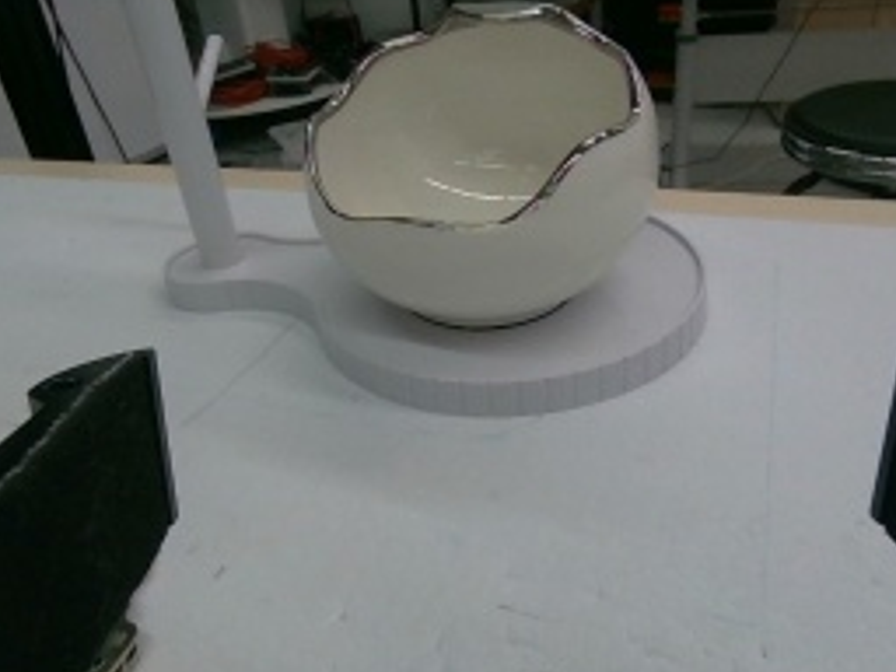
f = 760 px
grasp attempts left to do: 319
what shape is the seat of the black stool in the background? round
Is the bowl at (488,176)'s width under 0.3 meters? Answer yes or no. Yes
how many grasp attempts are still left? there are 319 grasp attempts left.
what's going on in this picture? a cream bowl with a wavy silver rim sits on a pale stand with an upright post, on a white tabletop between dark gripper fingers.
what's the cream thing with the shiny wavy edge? a bowl
